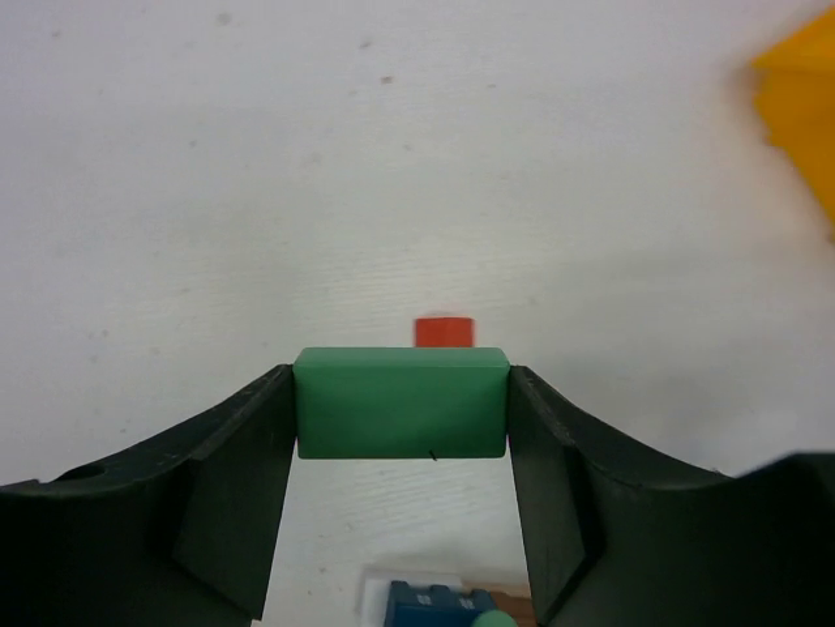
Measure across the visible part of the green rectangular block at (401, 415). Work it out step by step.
Real span ≈ 3.2 cm
Opposite edges: (401, 348), (401, 457)
Span in the image = 457 - 348 = 109 px
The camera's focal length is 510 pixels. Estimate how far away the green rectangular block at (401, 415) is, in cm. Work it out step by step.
Distance from the camera = focal length · real span / span in the image = 510 · 3.2 / 109 = 15.0 cm
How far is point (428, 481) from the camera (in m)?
0.329
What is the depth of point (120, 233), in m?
0.300
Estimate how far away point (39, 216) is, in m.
0.294
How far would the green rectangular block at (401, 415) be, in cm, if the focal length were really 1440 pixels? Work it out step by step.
Distance from the camera = focal length · real span / span in the image = 1440 · 3.2 / 109 = 42.3 cm
